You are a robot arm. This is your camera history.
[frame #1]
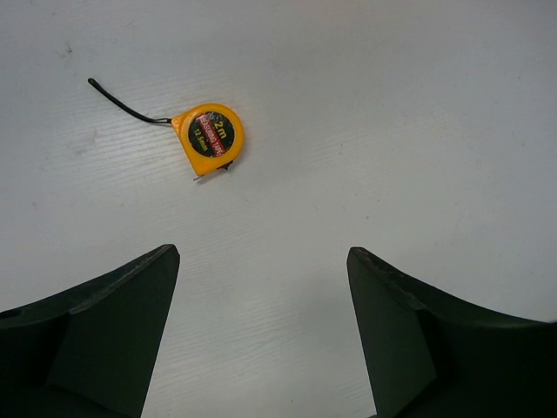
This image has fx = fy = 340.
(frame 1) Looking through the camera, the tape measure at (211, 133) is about 11.6 in away.
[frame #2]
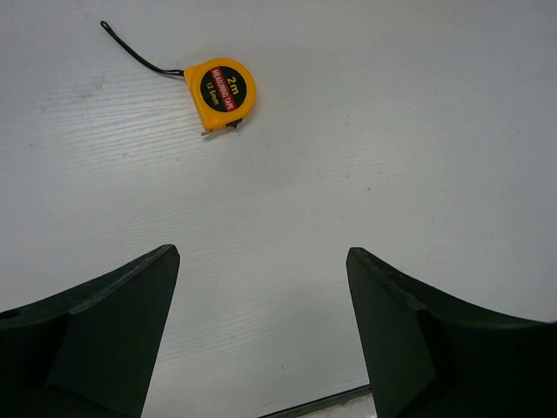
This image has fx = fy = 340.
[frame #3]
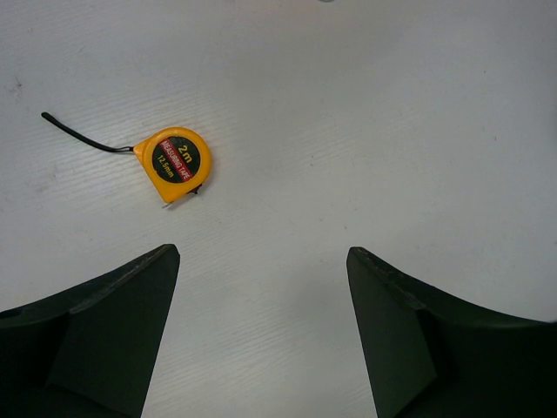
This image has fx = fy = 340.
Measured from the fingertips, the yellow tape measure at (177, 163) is 6.6 in away.
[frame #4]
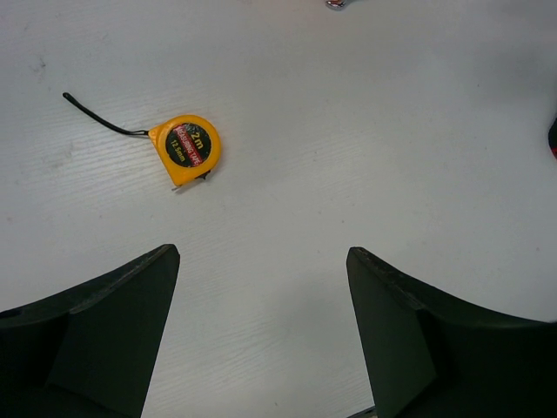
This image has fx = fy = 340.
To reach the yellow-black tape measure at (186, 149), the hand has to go left.
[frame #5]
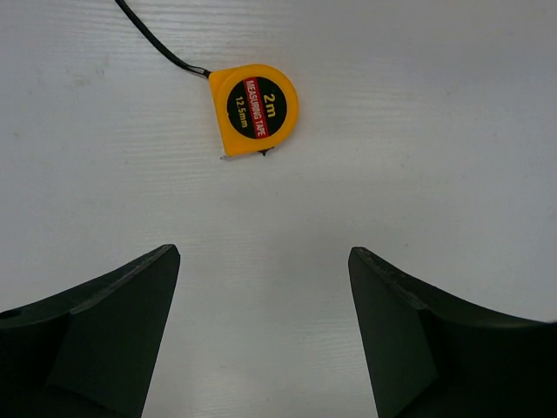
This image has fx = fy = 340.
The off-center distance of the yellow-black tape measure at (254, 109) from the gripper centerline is 0.3 in left.
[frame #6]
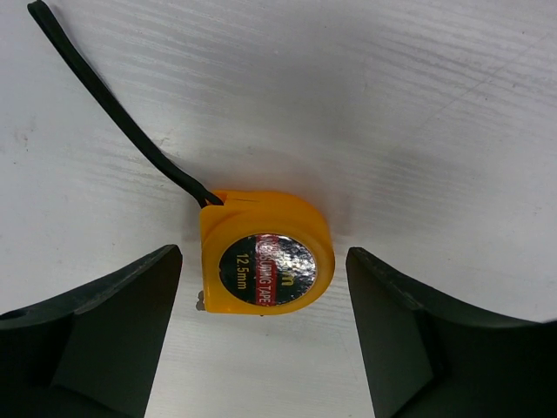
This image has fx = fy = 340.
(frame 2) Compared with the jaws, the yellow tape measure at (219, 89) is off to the left.
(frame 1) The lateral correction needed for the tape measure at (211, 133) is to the left.
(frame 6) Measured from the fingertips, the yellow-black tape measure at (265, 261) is 0.5 in away.
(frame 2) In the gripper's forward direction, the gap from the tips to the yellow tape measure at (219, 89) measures 7.4 in.
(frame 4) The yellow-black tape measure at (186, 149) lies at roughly 11.9 in from the camera.
